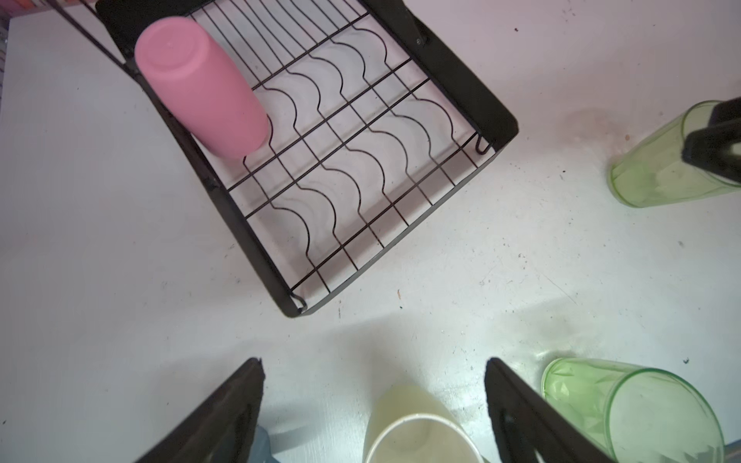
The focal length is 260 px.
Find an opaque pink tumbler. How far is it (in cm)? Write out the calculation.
Location: (201, 86)
Edge pixels: (171, 112), (234, 63)
Span in the image = √((234 − 171)² + (112 − 63)²) = 80 px
Actual span ≈ 6.8 cm
Depth = focal length × actual span / span in the image = 260 × 6.8 / 80 = 22.1 cm
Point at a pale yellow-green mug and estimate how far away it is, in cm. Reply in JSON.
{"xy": [417, 428], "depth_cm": 26.0}
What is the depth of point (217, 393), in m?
0.075
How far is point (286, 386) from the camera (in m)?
0.269
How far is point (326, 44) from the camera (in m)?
0.335
